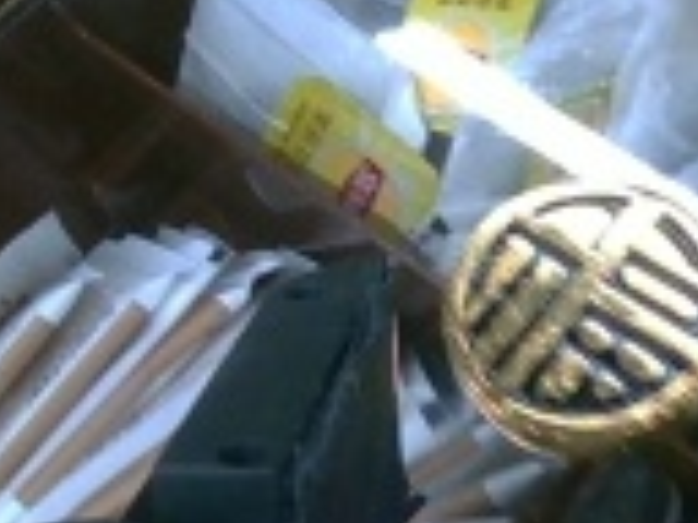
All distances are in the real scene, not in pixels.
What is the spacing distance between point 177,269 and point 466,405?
0.07 meters

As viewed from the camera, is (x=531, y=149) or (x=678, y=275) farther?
(x=531, y=149)

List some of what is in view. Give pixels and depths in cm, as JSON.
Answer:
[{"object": "gold knob", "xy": [591, 318], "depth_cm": 13.2}]

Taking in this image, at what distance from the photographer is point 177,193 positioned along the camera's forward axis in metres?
0.23

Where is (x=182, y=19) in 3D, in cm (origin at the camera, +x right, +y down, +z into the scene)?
(-2.9, -4.5, 22.6)

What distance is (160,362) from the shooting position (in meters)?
0.20

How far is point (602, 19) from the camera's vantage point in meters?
0.18

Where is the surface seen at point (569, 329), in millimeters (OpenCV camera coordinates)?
(25, 8, 133)

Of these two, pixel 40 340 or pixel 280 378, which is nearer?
pixel 280 378

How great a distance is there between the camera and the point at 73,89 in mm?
224

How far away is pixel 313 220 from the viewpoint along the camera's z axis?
19.7 centimetres

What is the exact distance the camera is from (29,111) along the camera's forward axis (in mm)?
221

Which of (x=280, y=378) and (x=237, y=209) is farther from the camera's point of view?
(x=237, y=209)

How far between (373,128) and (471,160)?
2.4cm

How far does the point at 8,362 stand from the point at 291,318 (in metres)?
0.12

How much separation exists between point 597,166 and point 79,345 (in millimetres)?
90

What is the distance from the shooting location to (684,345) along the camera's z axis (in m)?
0.13

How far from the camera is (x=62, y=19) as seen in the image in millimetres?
216
